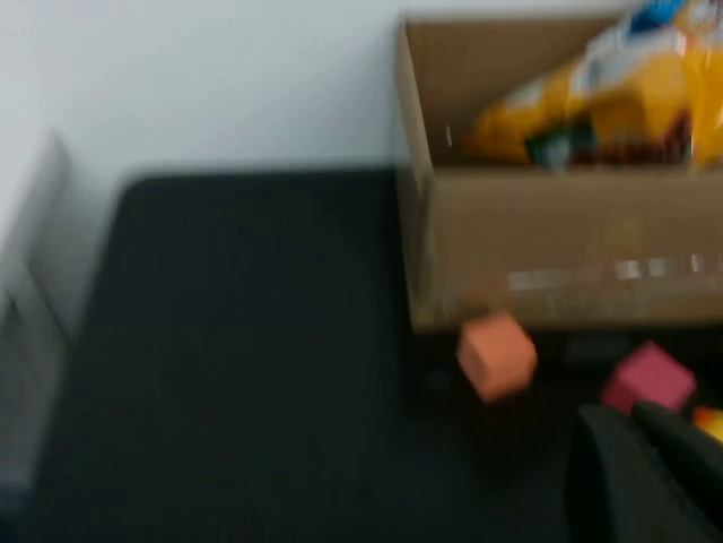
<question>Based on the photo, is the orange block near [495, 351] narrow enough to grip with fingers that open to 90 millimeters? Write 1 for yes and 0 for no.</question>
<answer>1</answer>
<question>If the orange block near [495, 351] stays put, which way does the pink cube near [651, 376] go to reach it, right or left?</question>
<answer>left</answer>
